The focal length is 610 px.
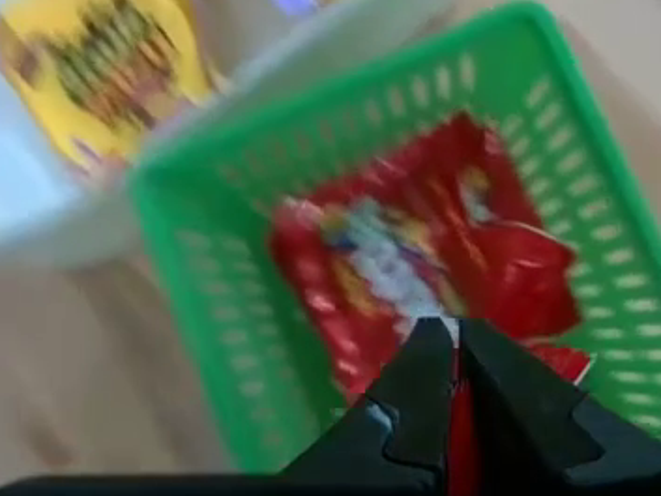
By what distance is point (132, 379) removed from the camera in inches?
8.16

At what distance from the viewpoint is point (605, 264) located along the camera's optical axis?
6.15 inches

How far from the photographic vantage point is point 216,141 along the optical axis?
0.506 feet

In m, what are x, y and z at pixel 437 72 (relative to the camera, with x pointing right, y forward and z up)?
(0.027, 0.152, 0.045)

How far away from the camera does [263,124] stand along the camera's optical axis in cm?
15.4

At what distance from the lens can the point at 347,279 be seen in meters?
0.167

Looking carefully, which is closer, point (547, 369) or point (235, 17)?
point (547, 369)

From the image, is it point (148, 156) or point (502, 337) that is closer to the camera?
point (502, 337)

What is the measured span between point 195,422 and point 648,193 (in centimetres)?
16.8

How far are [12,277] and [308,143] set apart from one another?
0.120 meters

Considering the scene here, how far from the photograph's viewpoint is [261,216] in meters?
0.186

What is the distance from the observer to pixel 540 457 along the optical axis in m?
0.061

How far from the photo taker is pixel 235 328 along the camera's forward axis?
161mm

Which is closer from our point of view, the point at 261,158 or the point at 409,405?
the point at 409,405

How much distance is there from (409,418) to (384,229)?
101 millimetres

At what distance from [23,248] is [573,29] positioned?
18.4 centimetres

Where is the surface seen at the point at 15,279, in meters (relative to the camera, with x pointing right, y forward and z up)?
(-0.104, 0.217, -0.011)
